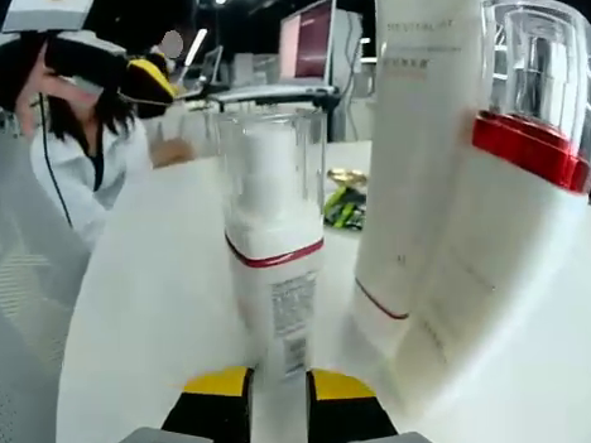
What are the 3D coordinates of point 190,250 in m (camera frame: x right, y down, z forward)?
(-0.092, 0.025, 0.221)

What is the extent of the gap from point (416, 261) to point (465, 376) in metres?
0.052

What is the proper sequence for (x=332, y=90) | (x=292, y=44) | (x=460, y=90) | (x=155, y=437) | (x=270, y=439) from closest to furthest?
(x=155, y=437) < (x=460, y=90) < (x=270, y=439) < (x=332, y=90) < (x=292, y=44)

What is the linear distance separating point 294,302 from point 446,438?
0.107 meters

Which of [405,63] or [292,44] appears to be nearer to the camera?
[405,63]

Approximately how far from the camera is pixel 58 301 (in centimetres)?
15.3

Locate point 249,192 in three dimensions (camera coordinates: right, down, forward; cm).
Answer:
(-1.2, -0.8, 6.9)

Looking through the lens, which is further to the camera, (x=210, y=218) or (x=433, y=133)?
(x=210, y=218)

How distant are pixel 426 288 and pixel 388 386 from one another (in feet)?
0.208

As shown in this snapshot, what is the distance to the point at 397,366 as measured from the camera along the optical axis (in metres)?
0.110

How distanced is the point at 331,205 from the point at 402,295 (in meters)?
0.200

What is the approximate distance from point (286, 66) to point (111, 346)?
838 millimetres

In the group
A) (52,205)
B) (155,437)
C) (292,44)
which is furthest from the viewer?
(292,44)

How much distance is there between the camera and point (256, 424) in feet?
0.314

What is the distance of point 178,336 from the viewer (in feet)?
0.458

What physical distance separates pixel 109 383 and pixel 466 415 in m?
0.197

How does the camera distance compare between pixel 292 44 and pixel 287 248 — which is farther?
pixel 292 44

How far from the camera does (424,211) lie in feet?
0.301

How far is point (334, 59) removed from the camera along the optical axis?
1.762 ft

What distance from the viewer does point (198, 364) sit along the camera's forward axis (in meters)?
0.124

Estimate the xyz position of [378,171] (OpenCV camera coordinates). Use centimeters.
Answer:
(3.7, -2.3, 11.4)

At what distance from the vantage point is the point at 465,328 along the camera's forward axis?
0.068 metres

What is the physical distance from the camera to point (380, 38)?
0.093 m
